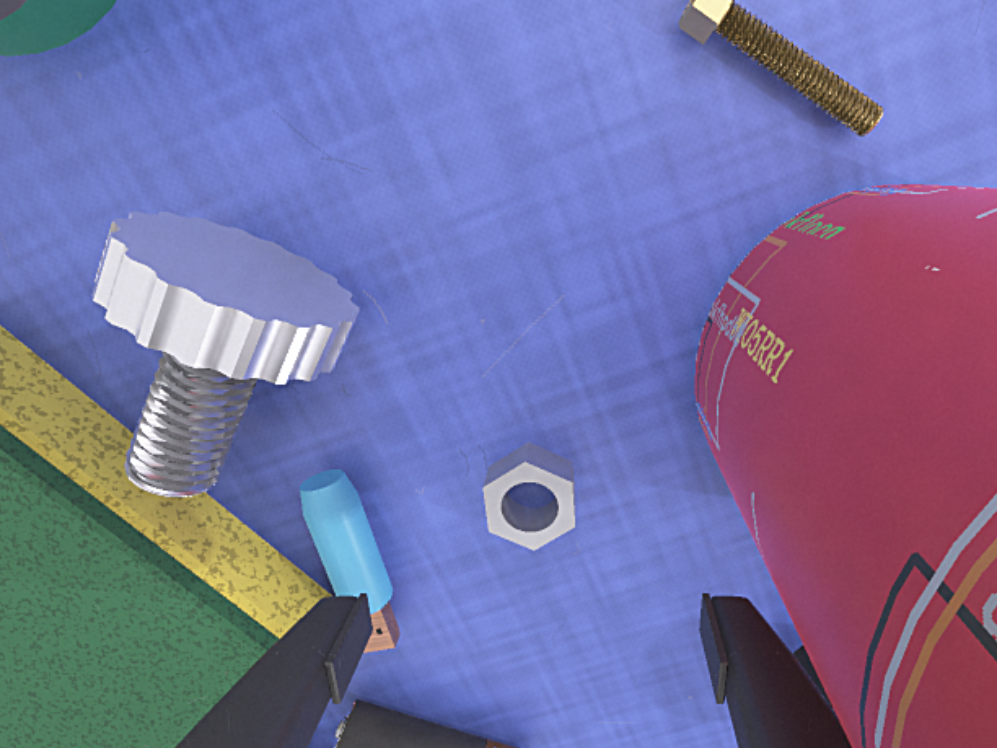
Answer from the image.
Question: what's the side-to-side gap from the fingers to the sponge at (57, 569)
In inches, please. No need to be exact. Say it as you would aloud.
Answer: Left by four inches.

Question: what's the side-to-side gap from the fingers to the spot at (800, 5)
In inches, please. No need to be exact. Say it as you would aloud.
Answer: Right by two inches.

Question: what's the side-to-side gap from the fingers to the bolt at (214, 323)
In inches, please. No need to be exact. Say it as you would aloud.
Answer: Left by two inches.

